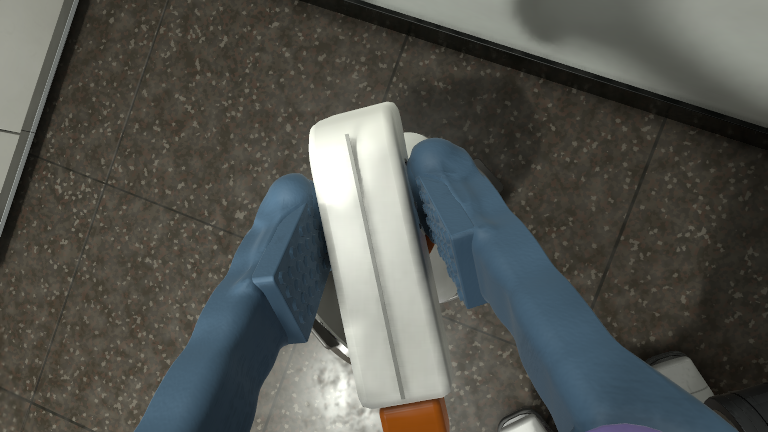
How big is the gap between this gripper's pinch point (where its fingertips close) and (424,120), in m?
0.992

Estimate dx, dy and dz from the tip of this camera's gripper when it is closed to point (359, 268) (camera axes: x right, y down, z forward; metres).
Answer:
(-0.003, 0.017, -0.017)

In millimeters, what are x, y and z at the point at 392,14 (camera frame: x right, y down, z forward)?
(18, -432, 1019)

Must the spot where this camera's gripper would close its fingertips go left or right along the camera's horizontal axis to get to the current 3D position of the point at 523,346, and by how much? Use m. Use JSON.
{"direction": "right", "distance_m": 0.027}

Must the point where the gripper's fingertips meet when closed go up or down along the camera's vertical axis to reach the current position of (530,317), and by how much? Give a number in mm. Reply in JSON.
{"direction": "down", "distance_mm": 20}

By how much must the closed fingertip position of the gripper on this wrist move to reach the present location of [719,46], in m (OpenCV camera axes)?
(0.503, -0.249, 0.572)

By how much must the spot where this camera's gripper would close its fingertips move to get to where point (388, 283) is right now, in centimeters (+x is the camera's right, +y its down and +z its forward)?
(0.4, 2.1, -1.8)

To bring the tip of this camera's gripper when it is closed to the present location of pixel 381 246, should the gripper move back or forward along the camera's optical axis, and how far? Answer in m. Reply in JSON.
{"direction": "back", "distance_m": 0.018}

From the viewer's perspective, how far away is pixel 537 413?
3.442 ft

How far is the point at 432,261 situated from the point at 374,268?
0.355 feet

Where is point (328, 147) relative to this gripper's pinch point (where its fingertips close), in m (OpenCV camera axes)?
(-0.011, -0.014, -0.014)

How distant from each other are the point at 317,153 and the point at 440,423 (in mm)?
74

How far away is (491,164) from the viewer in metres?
1.079

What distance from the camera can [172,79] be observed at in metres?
1.179

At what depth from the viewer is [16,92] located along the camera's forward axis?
1.073 m

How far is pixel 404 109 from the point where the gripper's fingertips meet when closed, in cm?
100.1

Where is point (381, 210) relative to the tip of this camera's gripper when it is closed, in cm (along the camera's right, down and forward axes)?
(0.3, 0.3, -1.8)

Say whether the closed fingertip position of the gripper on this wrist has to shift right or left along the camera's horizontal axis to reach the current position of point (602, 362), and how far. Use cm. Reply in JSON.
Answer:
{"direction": "right", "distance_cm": 3.4}

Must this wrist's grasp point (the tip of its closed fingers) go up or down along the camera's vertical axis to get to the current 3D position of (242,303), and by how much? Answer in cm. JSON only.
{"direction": "down", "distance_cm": 2.2}

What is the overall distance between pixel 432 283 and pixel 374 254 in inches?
0.82
